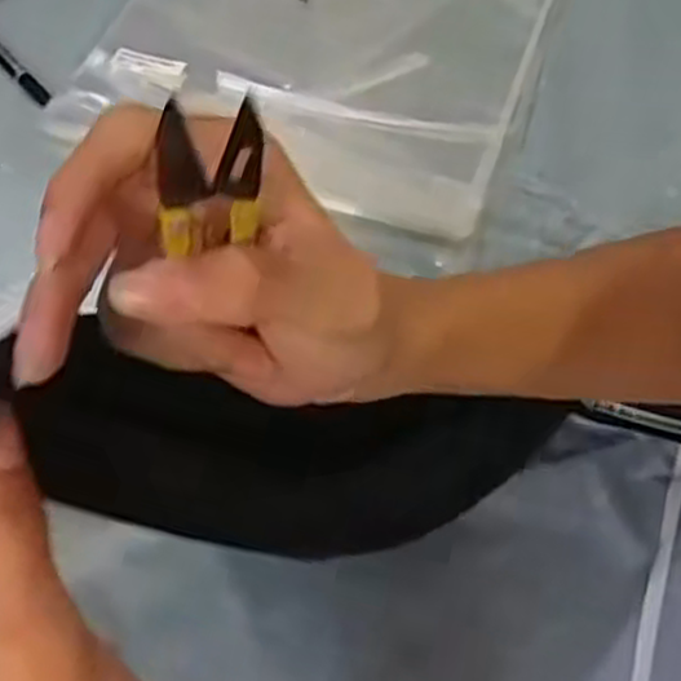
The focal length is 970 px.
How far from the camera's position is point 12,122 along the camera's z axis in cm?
56.6

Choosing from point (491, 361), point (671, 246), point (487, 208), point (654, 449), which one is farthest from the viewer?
point (487, 208)

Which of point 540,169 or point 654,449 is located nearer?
point 654,449

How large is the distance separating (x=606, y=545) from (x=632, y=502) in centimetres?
2.5

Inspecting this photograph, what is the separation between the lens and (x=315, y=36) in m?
0.620

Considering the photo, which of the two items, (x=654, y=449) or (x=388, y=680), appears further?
(x=654, y=449)

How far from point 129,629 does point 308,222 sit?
0.716 feet

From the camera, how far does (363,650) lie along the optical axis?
0.414 meters

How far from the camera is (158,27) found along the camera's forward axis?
0.611 m

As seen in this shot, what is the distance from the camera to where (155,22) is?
24.22 inches

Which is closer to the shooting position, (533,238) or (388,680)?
(388,680)

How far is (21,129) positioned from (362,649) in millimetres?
356

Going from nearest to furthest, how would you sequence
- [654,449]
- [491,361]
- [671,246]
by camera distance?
[491,361]
[671,246]
[654,449]

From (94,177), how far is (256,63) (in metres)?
0.395

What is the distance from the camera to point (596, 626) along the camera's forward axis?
0.420m

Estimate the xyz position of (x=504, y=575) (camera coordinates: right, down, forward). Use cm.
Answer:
(6.7, 9.8, 42.9)

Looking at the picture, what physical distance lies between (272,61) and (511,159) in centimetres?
16.4

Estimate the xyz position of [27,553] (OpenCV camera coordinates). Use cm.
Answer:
(-7.3, 4.9, 22.3)

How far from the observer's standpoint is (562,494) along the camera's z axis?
44.0 cm

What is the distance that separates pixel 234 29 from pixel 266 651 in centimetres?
38.8

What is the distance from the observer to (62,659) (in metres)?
0.214

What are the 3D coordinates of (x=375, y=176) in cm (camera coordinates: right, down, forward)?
(1.9, -9.3, 54.3)

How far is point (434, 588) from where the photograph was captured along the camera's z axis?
427 mm
